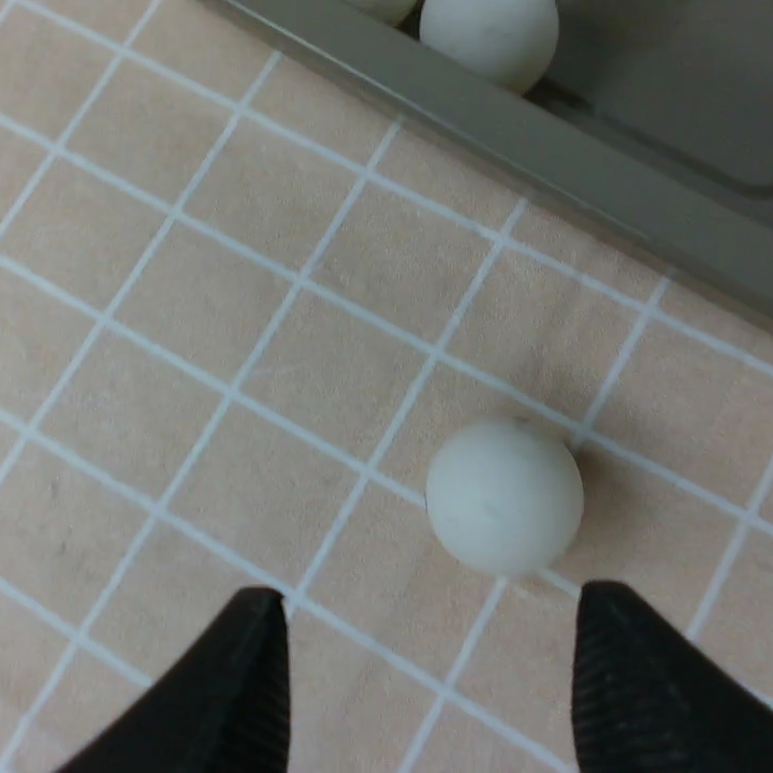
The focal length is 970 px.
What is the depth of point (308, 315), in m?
0.292
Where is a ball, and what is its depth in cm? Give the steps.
Location: (506, 490)
Opposite edges: (426, 497), (583, 497)
Size in pixels = 583 - 426 = 157 px
True size ≈ 3.9 cm
Depth = focal length * true size / size in pixels = 970 * 3.9 / 157 = 24.1 cm
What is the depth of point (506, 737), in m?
0.251
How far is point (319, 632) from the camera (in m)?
0.265
